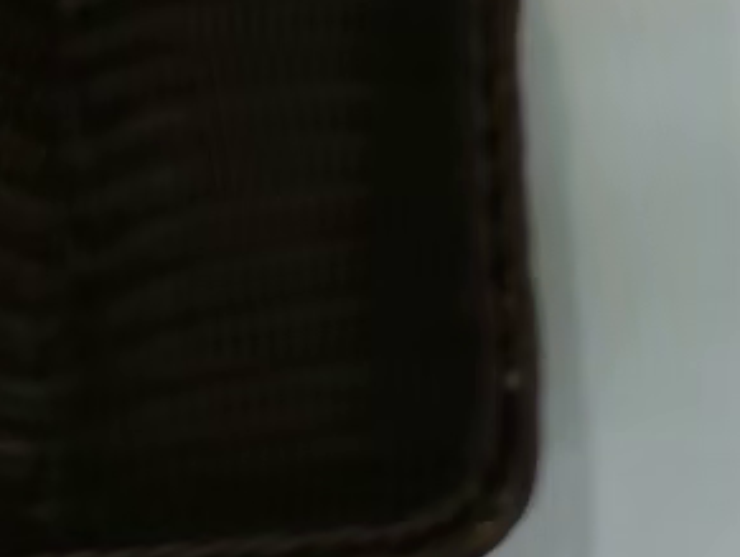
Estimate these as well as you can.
**Estimate the camera's range to the point at x=329, y=481.**
approx. 49.2 centimeters

**quick q: the point at x=253, y=125 under 30 centimeters from the cam?**
no

**How far from the camera would you say the point at x=423, y=385 is?**
approx. 49.9 centimeters

**the depth at the point at x=194, y=375?**
approx. 51.8 centimeters

**Say whether the black basket seen at x=179, y=166 is located less than 40 centimeters from the camera that shot this.**
no

**how far apart the black basket seen at x=179, y=166 and the point at x=423, y=385**
approx. 12.3 centimeters

